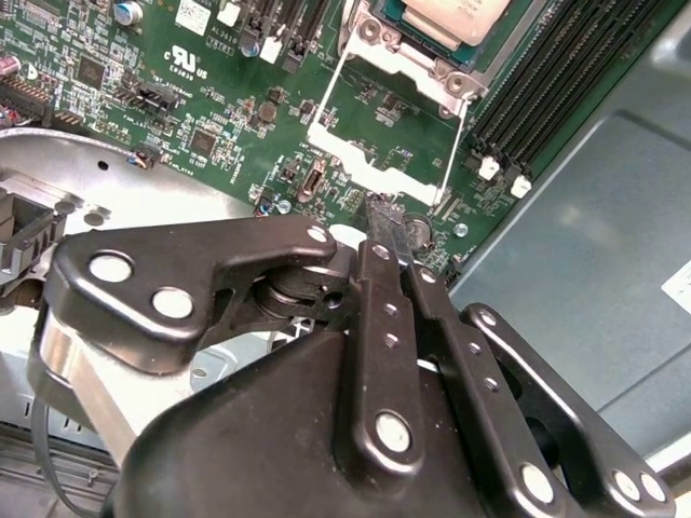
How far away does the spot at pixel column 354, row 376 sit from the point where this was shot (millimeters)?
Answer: about 72 mm
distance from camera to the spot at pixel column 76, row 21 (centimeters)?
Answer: about 18.9 cm
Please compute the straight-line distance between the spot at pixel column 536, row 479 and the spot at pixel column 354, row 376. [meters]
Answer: about 0.033 m
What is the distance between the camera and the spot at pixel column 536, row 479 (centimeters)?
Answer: about 6.7 cm
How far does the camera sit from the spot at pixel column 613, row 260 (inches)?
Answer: about 6.4 in
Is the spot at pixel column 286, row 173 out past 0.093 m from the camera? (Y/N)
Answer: Y
